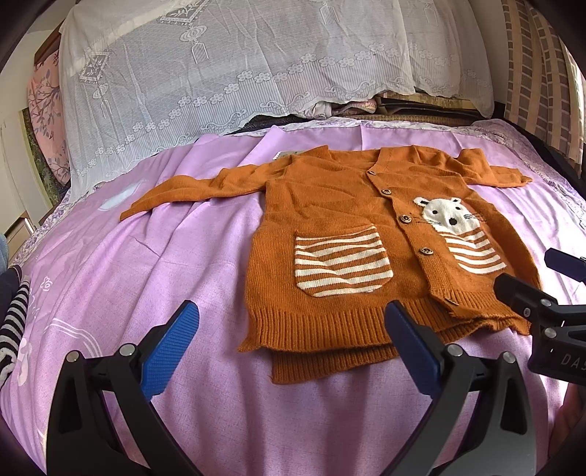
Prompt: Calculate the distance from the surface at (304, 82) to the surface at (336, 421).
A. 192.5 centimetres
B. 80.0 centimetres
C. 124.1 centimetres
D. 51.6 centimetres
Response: B

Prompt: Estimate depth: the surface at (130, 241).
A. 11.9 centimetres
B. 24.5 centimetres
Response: B

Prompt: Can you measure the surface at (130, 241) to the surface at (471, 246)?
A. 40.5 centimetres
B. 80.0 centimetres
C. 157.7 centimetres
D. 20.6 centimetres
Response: A

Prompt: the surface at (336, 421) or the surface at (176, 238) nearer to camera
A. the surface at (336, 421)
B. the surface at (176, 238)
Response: A

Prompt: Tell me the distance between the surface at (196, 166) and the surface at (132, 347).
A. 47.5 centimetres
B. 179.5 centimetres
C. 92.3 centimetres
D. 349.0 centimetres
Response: A

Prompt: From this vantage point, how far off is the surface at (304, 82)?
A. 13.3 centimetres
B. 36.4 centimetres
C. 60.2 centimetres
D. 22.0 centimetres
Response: C

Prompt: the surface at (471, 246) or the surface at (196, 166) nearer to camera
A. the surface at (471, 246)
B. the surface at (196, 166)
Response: A

